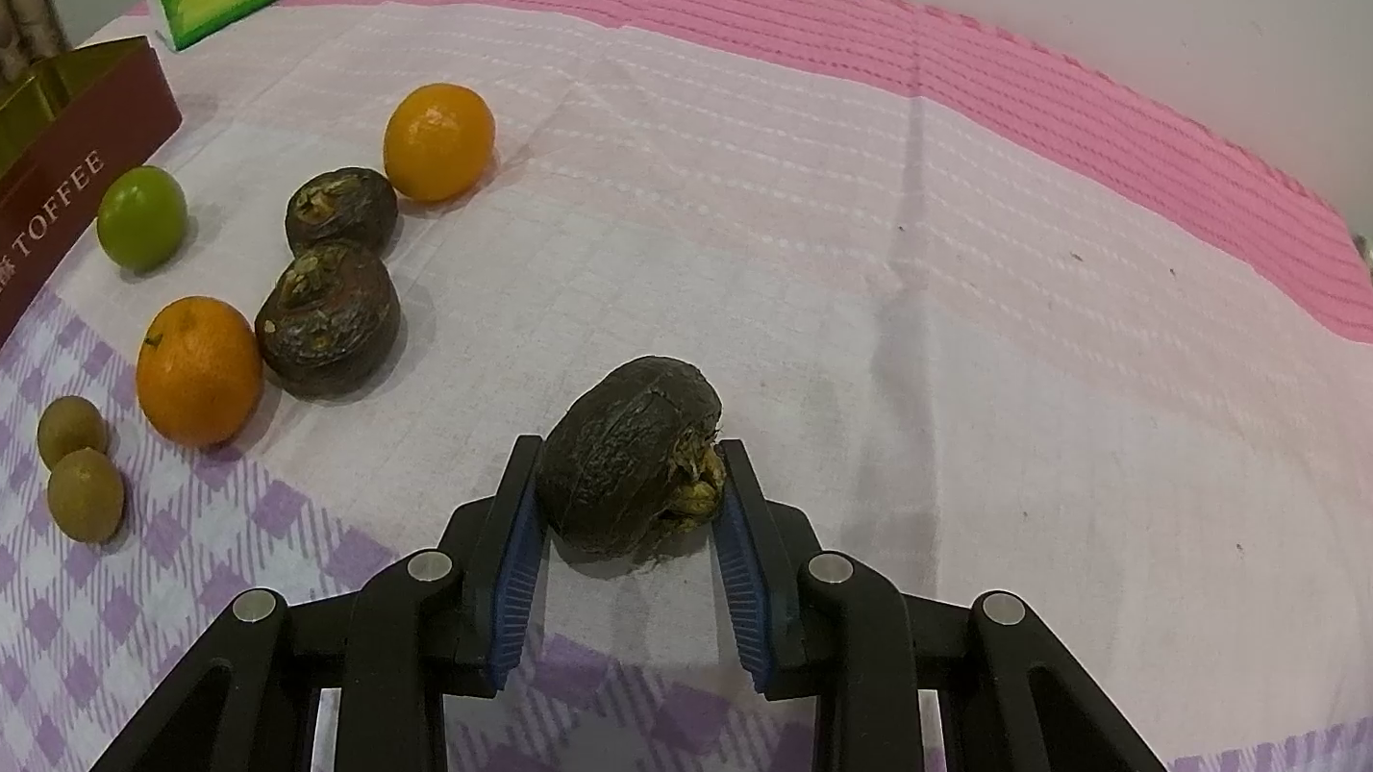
- Suppose the green fruit at (140, 220) is dragged straight away from the dark fruit at (632, 472). Which way does it move in the camera's view, left or right?
= left
- Which has fewer pixel columns between it and the image's left edge: the green fruit at (140, 220) or the dark fruit at (632, 472)?
= the green fruit
- For a time-of-flight sensor at the lens, would the green fruit at (140, 220) or the dark fruit at (632, 472) return its echo earlier? Answer the green fruit at (140, 220) or the dark fruit at (632, 472).
= the dark fruit
